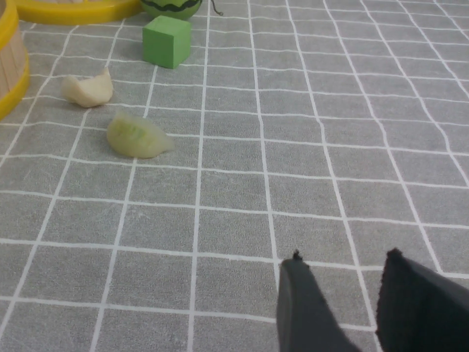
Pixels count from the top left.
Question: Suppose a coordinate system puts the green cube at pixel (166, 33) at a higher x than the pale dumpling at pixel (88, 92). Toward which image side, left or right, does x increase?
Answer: right

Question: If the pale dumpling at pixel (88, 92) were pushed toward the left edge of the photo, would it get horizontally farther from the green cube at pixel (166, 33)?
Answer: yes

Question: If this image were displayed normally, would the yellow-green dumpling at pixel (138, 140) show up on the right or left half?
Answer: left

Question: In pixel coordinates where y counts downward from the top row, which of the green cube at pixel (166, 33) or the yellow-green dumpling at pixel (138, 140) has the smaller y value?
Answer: the green cube

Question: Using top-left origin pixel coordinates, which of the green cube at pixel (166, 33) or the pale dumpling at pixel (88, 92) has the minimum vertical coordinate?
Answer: the green cube

